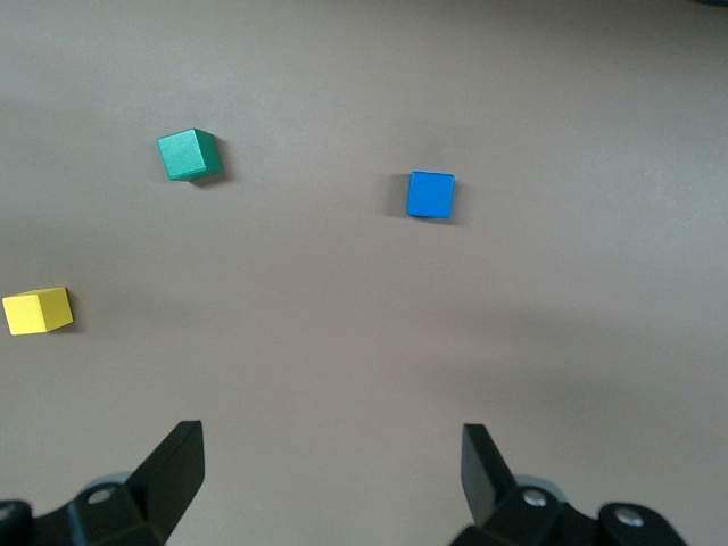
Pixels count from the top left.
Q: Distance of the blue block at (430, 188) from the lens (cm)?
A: 50cm
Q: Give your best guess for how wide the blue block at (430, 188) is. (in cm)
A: 5cm
